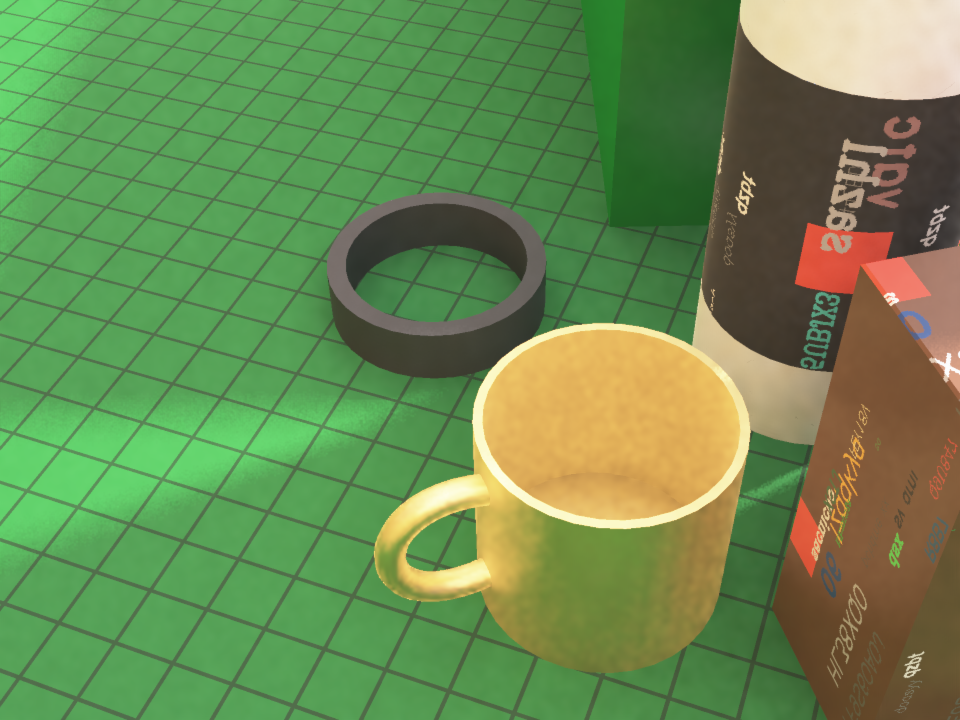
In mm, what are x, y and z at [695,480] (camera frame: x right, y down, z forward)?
(76, 42, 440)

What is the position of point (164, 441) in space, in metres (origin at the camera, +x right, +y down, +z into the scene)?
(-0.123, 0.032, 0.488)

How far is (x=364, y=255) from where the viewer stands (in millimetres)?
549

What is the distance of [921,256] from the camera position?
32.0 cm

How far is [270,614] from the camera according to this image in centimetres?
43.1

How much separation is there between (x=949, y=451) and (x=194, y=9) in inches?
21.84

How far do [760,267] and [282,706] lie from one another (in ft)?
0.716

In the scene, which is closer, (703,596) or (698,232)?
(703,596)

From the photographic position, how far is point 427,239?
566mm

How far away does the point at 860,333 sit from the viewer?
32.6 cm

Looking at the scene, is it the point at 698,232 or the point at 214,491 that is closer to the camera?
the point at 214,491

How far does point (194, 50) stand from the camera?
690 mm

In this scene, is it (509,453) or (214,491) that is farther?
(214,491)

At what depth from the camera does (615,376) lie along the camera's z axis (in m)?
0.431

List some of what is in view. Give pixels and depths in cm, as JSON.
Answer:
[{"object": "mug", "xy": [596, 459], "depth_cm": 46.3}]

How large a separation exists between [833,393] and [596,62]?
323mm

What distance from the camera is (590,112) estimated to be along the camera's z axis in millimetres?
641

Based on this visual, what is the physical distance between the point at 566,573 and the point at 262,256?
251 millimetres
